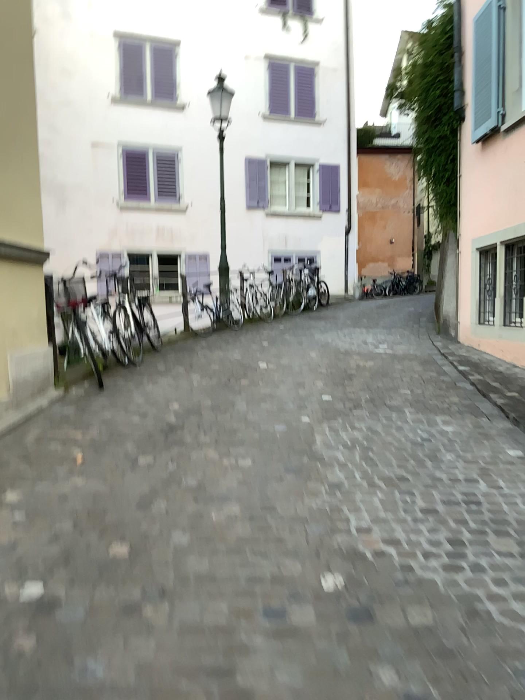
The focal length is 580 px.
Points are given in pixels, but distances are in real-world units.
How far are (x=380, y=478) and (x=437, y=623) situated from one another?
4.01 feet

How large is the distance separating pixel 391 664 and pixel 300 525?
3.02 ft

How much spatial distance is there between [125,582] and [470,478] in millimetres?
1966

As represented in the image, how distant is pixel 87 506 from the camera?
2855 mm

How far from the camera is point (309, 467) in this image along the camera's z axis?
3.38 metres

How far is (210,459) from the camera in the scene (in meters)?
3.47

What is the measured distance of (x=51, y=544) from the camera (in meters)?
2.51

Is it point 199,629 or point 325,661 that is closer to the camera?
point 325,661

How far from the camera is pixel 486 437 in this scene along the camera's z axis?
3.96m

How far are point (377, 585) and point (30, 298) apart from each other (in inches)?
140

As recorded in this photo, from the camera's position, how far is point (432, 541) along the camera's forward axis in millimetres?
2576

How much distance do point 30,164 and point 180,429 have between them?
7.89 feet

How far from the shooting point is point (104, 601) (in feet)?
6.95

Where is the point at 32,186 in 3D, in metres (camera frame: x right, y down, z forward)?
(-1.79, -1.22, 4.57)

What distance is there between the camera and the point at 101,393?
189 inches

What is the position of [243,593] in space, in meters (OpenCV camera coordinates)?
(-0.07, 0.95, 2.20)

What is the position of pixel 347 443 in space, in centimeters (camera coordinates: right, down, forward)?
(56, 65, 379)

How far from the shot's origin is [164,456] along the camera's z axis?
11.5 ft

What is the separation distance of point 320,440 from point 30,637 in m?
2.25
